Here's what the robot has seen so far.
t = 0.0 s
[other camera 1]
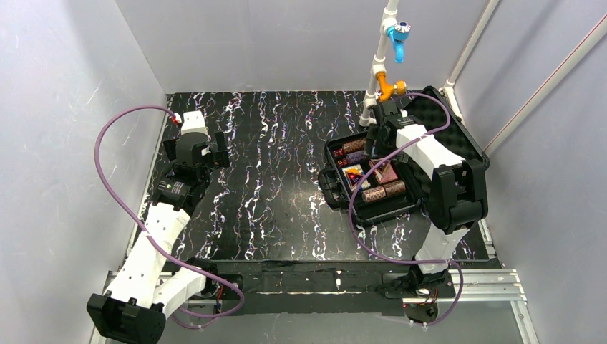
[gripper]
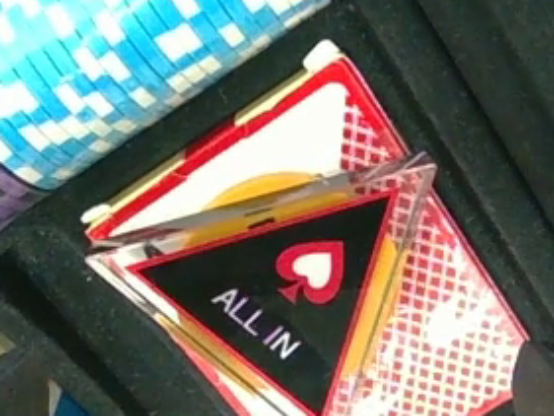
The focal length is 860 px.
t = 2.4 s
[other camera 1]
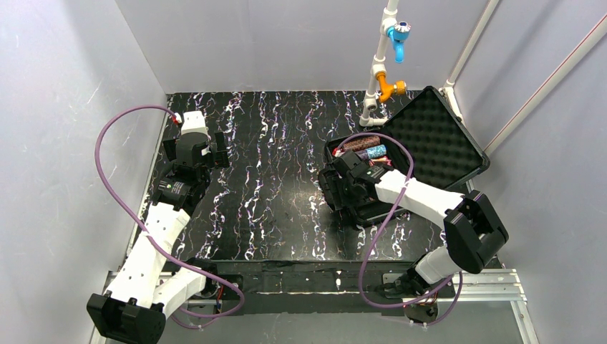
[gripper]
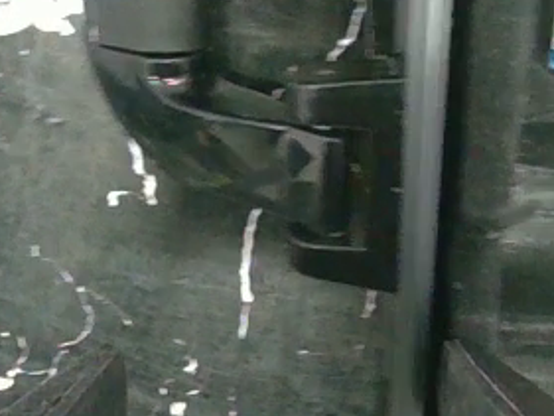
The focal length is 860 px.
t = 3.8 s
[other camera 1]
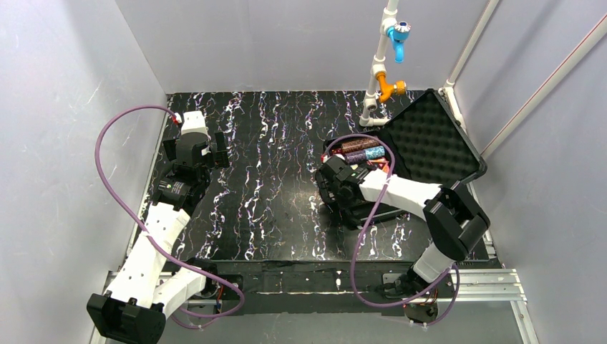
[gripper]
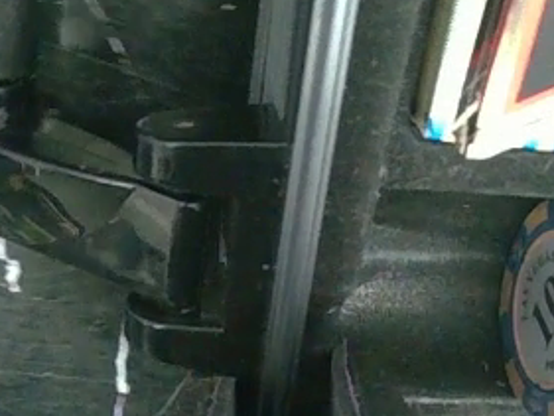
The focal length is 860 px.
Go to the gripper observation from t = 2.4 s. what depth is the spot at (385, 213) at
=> 134 millimeters.
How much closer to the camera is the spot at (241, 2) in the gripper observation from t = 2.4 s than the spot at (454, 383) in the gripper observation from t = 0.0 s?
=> 26 millimeters.
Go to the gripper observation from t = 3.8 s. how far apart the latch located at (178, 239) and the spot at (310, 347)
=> 26 millimeters.
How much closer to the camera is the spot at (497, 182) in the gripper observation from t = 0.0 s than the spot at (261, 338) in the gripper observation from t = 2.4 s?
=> 32 millimeters.
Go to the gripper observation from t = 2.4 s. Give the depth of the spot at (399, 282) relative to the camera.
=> 136 millimeters.
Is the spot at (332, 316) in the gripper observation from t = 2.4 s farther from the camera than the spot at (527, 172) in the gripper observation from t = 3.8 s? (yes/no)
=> Yes.
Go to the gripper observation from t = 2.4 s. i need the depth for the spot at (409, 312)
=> 137 millimeters.
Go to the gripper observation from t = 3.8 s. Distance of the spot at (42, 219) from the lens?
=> 135 millimeters.
